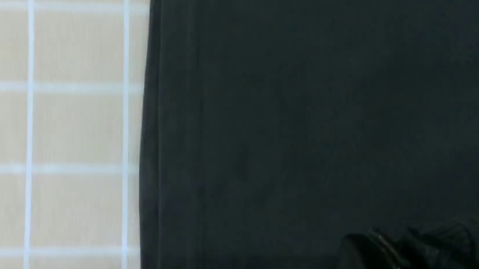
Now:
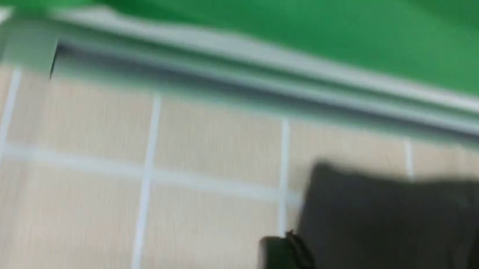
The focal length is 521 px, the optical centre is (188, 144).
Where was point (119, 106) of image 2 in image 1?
out of view
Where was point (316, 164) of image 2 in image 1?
out of view
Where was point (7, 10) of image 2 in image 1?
out of view
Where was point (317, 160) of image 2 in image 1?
out of view
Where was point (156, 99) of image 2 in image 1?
out of view
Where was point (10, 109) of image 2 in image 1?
out of view
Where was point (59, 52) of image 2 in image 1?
out of view
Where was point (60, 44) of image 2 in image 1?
out of view
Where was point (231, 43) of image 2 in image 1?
out of view
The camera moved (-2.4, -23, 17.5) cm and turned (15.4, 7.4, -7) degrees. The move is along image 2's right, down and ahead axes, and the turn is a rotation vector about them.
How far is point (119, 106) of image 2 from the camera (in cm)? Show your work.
Match in image 1: out of view, so can't triangulate
Estimated depth ≈ 17.5 cm
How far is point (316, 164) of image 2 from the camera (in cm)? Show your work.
Match in image 1: out of view, so can't triangulate
Estimated depth ≈ 18.2 cm
